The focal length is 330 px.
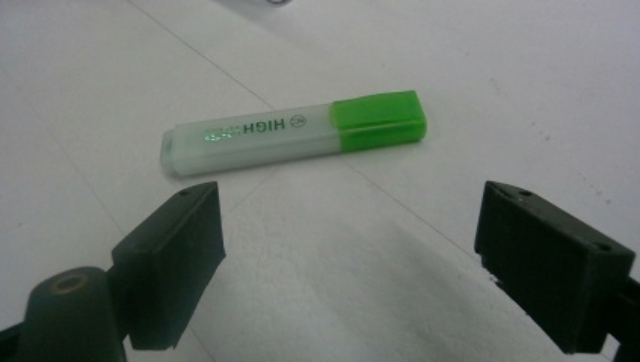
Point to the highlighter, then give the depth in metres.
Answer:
(293, 136), 0.147 metres

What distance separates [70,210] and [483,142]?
197 mm

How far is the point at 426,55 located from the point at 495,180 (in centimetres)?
8.3

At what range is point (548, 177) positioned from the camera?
142 millimetres

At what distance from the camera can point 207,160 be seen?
147mm

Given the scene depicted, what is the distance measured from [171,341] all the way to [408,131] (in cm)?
12.1

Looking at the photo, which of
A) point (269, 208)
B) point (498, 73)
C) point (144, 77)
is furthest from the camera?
point (144, 77)

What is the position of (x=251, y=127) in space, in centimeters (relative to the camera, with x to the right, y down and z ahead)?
(-3.1, -2.4, 14.9)

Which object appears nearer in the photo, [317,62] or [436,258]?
[436,258]

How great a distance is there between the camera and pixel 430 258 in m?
0.129

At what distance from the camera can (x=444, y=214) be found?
137 mm

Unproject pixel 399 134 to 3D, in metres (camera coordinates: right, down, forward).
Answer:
(0.036, -0.021, 0.149)

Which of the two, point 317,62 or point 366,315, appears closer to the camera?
point 366,315

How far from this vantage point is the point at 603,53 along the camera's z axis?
6.91 inches

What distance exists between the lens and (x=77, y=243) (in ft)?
0.473

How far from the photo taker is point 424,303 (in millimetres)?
121

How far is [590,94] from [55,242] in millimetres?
264

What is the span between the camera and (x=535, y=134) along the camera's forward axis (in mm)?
154
